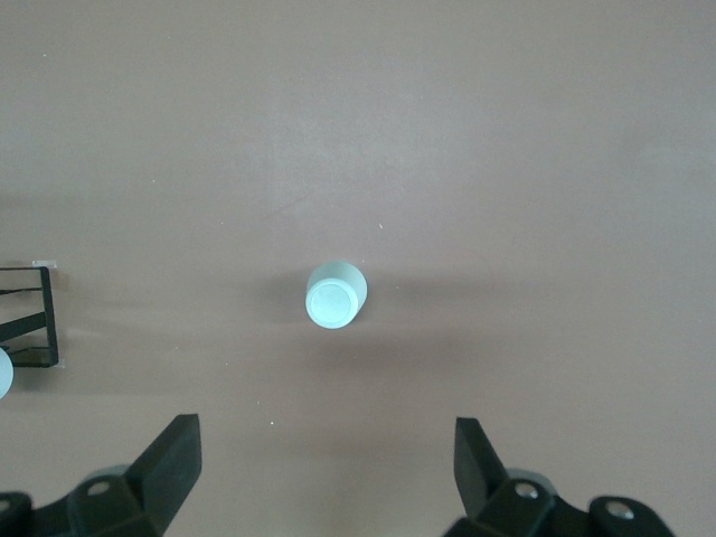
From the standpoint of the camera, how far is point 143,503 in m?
0.113

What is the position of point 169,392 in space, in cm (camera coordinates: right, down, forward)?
(-25.4, 16.2, 57.2)

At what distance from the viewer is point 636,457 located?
578 mm

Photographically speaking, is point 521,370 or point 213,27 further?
point 521,370

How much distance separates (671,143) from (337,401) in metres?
0.524

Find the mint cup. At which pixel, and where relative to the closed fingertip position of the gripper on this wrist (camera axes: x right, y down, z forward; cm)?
(333, 294), offset (-1.8, -3.4, 29.9)

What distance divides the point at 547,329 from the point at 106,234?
57.4 cm

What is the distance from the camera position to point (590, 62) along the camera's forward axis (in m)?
0.507

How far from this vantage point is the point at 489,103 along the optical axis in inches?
20.27

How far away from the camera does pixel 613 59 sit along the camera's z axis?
1.660ft

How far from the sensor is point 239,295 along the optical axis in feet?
1.812

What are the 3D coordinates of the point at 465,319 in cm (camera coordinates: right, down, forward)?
(13.4, 6.3, 55.3)

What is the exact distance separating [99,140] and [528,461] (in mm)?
691

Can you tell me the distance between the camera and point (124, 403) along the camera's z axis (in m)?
0.575

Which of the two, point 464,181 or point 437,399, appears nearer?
point 464,181

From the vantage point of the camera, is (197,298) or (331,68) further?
(197,298)

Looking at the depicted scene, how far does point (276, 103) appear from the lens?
518mm

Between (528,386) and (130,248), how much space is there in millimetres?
543
